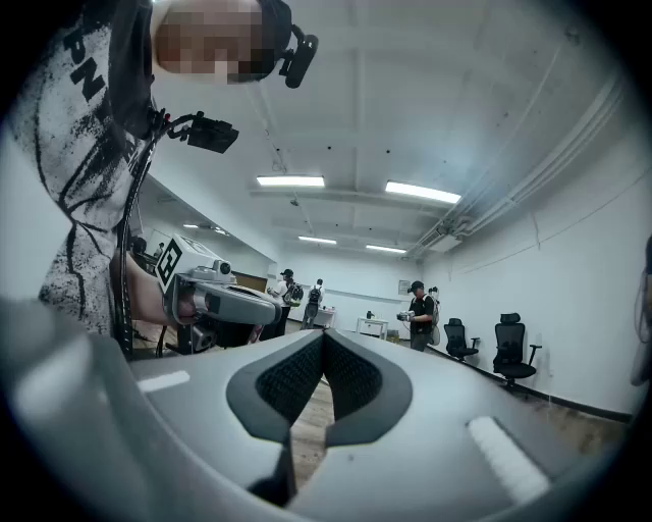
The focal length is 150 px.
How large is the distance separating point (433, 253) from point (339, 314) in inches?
167.43

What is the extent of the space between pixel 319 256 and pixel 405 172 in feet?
14.699

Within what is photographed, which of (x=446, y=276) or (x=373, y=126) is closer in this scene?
(x=373, y=126)

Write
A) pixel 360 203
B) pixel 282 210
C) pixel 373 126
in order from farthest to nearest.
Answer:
pixel 282 210 > pixel 360 203 > pixel 373 126

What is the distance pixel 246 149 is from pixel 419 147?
139.65 inches

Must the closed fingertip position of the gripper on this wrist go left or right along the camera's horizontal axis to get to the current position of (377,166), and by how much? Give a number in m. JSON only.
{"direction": "right", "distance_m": 1.059}

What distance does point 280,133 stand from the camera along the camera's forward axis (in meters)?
2.453

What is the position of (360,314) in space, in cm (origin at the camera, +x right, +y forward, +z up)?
(129.4, 567.8, -229.0)

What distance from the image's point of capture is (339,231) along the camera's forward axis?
5.344 meters

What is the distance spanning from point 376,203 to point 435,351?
4614 millimetres

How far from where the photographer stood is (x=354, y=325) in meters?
5.595

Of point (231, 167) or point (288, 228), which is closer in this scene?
point (231, 167)

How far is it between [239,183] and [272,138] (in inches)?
66.23

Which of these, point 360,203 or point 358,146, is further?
point 360,203

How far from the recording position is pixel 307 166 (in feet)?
10.421

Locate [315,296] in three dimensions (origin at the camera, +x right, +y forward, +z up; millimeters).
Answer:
(-312, 4052, -1093)

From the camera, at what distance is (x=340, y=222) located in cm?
501.4

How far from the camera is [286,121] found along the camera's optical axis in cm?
222.7

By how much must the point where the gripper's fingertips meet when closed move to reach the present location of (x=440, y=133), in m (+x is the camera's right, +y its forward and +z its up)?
(1.923, 1.698, 2.120)

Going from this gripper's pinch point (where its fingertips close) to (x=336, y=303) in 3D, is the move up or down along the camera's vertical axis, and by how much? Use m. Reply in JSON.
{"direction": "down", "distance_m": 1.830}

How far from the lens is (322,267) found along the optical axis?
628.5cm

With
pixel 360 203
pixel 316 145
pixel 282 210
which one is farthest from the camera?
pixel 282 210

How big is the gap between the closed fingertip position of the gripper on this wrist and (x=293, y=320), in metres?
6.417

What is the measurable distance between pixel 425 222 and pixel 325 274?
406.2cm

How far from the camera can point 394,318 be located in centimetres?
544.2

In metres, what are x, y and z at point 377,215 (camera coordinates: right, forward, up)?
(1.457, 4.226, 1.155)

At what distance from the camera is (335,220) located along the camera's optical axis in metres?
4.965
